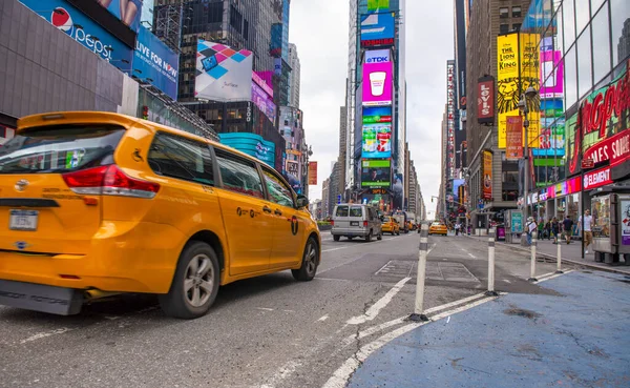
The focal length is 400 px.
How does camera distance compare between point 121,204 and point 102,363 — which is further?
point 121,204

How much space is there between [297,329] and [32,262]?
2402 mm

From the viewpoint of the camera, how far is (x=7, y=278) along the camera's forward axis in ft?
11.3

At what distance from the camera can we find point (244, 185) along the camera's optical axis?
16.5 ft

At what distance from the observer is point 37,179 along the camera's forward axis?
3410 mm

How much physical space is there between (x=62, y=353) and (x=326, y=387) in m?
1.96

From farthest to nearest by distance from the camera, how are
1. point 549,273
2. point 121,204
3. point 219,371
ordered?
1. point 549,273
2. point 121,204
3. point 219,371

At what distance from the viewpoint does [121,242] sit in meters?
3.24

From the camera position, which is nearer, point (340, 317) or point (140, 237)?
point (140, 237)

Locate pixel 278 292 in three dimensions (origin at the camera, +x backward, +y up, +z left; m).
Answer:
(-5.66, -1.41, 0.52)

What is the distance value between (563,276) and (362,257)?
5107mm

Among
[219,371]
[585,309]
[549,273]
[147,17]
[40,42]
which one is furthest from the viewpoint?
[147,17]

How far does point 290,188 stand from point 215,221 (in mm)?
2422

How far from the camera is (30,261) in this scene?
133 inches

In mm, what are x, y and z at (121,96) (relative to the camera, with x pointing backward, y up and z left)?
(-29812, 7348, 14578)

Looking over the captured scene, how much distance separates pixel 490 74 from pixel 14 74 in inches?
2635

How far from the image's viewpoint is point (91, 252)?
126 inches

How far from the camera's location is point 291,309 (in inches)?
183

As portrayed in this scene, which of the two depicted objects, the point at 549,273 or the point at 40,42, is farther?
the point at 40,42

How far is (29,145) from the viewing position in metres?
3.72

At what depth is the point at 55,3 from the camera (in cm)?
2656

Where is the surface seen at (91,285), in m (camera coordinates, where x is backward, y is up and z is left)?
(-3.22, -0.74, 1.81)

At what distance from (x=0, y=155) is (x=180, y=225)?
185 cm
